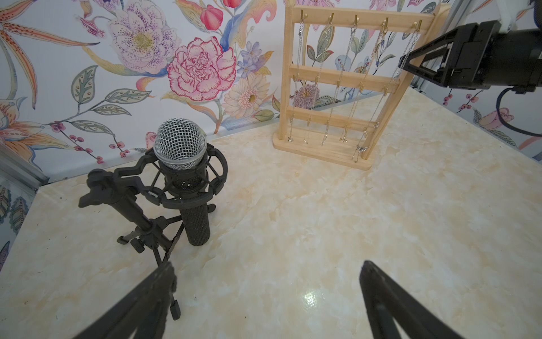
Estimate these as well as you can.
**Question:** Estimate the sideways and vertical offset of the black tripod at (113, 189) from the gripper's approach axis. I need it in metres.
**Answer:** left 0.158m, down 0.021m

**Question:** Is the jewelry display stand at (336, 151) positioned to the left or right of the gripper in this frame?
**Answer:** right

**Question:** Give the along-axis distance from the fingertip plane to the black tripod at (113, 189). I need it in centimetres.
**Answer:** 10.0cm

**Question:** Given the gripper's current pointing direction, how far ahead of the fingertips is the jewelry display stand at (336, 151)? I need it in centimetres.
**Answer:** 36.6cm

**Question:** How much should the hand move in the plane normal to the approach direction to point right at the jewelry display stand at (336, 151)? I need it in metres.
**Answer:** right 0.165m, down 0.093m

